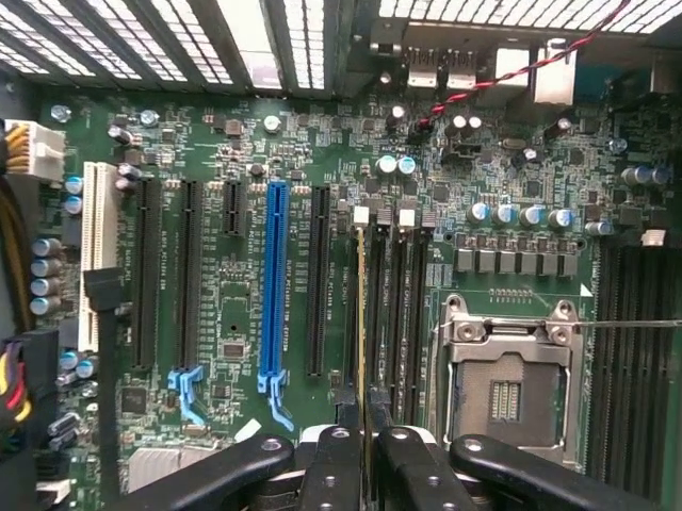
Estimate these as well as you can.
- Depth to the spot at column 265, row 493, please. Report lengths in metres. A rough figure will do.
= 0.09
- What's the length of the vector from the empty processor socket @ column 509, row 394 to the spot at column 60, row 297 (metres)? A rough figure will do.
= 0.22
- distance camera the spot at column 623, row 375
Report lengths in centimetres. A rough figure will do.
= 21
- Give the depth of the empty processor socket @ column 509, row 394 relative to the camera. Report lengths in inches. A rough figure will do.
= 8
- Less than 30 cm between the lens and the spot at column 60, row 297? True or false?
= true
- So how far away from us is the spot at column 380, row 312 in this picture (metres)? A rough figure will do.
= 0.20
